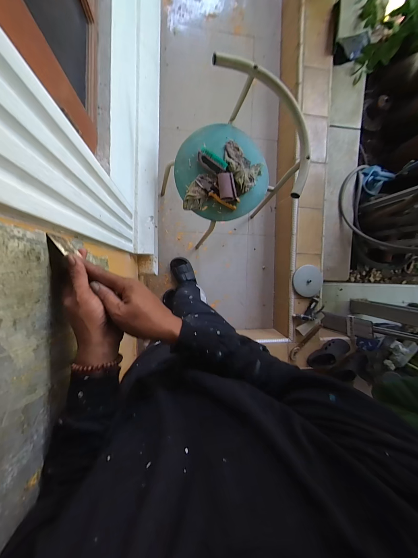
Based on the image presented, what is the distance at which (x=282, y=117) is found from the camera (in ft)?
4.488

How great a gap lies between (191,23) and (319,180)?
1127mm

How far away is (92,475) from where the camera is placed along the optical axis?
25.4 cm

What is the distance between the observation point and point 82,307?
317mm

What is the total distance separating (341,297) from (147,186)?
1269 mm

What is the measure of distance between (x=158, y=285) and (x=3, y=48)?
45.26 inches

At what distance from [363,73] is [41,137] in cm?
172.0

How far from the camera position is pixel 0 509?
0.804 ft

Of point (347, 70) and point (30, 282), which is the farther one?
point (347, 70)

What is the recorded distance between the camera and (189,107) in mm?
1312

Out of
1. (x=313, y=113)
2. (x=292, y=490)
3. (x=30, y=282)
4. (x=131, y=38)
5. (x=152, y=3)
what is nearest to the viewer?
(x=292, y=490)

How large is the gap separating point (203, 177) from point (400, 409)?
3.846 feet

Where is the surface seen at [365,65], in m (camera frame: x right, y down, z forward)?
(0.846, -1.154, 1.258)

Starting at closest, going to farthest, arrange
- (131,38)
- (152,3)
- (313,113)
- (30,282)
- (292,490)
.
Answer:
(292,490) → (30,282) → (131,38) → (152,3) → (313,113)

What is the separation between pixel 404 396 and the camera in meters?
0.842

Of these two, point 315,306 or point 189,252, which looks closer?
point 315,306

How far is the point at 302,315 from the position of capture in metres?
1.207

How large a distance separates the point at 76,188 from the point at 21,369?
0.290 metres

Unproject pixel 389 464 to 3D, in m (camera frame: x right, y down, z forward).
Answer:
(0.136, 0.140, 0.175)

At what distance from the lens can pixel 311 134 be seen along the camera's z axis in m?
1.213

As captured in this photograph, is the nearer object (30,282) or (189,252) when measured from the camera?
(30,282)

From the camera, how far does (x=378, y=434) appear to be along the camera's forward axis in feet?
0.685

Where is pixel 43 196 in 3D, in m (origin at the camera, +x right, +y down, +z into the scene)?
(-0.215, -0.107, 0.302)
